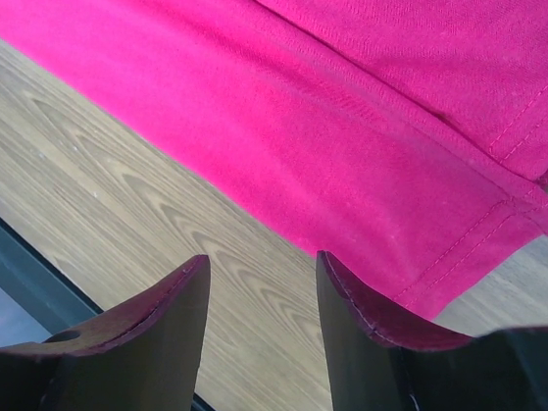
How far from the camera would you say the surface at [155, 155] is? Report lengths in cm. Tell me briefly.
The surface at [155, 155] lies at roughly 25.1cm from the camera.
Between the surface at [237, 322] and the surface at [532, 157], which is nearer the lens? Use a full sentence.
Between the surface at [532, 157] and the surface at [237, 322], the one closer to the camera is the surface at [532, 157].
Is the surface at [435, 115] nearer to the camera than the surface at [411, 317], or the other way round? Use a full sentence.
Looking at the surface at [411, 317] and the surface at [435, 115], the camera sits closer to the surface at [411, 317].
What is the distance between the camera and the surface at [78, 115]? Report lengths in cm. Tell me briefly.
The surface at [78, 115] appears at a camera distance of 26.9cm.
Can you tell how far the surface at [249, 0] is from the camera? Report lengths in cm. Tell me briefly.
Measured from the camera, the surface at [249, 0] is 17.4cm away.
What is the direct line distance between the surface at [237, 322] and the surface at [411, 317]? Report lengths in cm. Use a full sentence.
The Euclidean distance from the surface at [237, 322] to the surface at [411, 317] measures 22.5cm.
